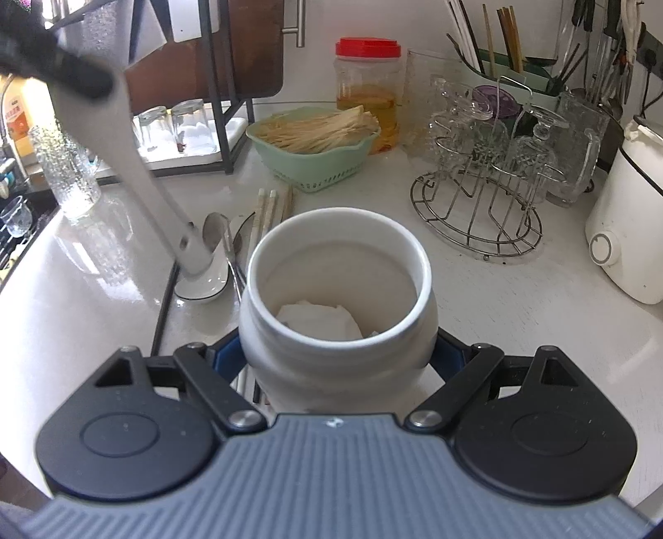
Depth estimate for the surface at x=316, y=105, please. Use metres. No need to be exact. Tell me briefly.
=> Estimated at 0.50 m.
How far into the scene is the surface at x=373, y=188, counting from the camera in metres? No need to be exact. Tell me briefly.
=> Its depth is about 0.40 m.
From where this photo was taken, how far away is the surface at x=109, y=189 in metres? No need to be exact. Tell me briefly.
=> 0.41 m.
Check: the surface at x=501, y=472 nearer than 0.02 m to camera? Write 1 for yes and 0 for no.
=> 0
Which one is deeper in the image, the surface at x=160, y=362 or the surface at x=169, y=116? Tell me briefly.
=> The surface at x=169, y=116 is further away.
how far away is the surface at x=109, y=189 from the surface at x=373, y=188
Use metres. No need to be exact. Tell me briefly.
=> 0.44 m or so.
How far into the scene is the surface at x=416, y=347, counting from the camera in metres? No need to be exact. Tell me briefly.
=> The surface at x=416, y=347 sits about 0.10 m away.
